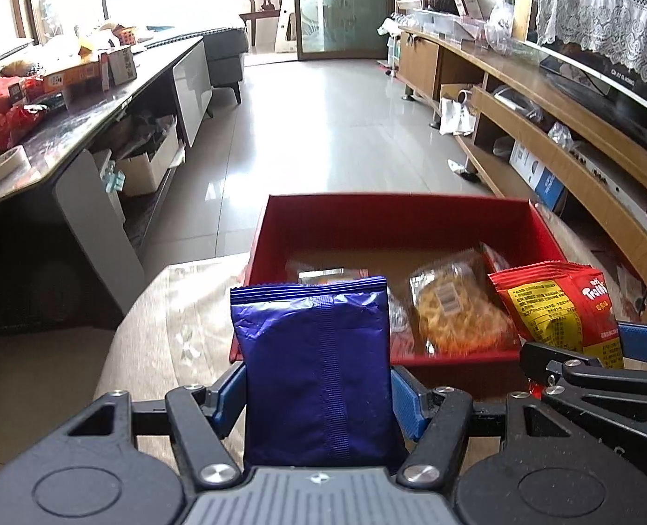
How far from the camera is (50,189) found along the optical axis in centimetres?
29.4

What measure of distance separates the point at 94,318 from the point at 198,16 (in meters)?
3.21

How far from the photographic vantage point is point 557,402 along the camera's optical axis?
0.08 m

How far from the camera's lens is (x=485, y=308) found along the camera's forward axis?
0.857 ft

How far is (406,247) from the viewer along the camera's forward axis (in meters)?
0.35

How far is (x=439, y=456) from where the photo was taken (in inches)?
2.45

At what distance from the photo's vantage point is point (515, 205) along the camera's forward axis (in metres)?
0.31

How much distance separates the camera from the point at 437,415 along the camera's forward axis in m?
0.08

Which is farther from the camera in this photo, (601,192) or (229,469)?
(601,192)

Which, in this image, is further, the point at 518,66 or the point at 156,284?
the point at 518,66

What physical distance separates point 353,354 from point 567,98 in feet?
2.54

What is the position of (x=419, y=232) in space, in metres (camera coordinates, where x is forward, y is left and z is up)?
(0.336, -0.095, 0.030)

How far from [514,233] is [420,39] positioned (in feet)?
3.87

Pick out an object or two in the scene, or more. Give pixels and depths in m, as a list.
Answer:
- beige patterned cloth (186, 321): 0.297 m
- red box (391, 219): 0.329 m
- blue snack packet (316, 368): 0.135 m
- dark counter (60, 121): 0.460 m
- noodle snack packet (451, 312): 0.257 m
- Trolli packet (563, 312): 0.131 m

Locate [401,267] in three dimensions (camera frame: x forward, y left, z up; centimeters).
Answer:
(33.4, -7.6, -0.4)

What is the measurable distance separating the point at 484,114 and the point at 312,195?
669 mm

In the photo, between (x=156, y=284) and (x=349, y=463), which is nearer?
(x=349, y=463)

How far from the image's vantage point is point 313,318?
144 mm
